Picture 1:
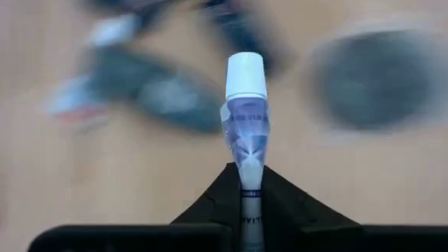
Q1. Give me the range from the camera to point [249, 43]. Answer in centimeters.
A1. 22.1

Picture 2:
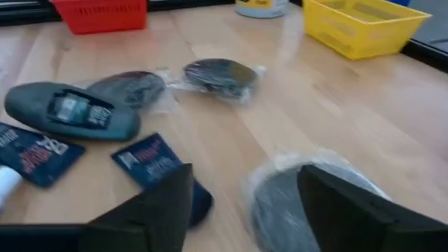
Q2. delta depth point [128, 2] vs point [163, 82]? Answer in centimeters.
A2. 11.2

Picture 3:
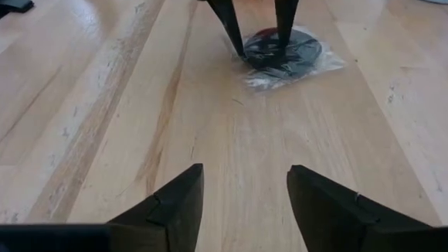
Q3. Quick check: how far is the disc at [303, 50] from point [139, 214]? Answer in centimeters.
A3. 27.1

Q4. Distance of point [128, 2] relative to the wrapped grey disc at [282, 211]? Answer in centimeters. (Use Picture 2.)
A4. 41.7

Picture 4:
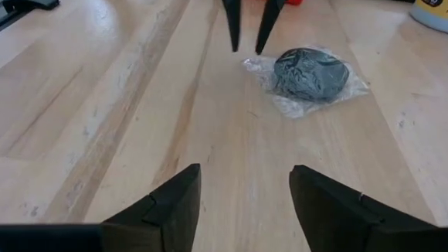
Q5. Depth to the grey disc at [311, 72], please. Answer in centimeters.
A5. 24.6

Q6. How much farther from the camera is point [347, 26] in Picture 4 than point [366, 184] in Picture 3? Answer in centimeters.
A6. 21.0

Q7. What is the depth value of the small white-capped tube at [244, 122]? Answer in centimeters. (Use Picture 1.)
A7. 9.2

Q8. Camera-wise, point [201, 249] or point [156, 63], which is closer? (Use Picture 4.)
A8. point [201, 249]

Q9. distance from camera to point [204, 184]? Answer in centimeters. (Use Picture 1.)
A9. 19.4

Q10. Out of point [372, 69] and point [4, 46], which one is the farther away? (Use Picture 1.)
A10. point [4, 46]

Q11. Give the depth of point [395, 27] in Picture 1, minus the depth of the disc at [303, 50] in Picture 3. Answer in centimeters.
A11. -7.5

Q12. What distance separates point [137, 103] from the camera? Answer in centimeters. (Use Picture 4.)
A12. 22.4

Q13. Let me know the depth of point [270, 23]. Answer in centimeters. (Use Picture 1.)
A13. 22.4

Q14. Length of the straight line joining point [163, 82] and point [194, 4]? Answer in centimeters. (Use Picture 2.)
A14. 33.6

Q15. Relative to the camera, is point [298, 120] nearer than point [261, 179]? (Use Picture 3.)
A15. no

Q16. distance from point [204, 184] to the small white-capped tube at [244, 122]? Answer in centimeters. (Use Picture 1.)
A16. 11.5

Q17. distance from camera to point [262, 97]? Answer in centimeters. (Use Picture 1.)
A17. 9.6

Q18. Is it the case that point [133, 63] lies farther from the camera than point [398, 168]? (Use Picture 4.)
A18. yes

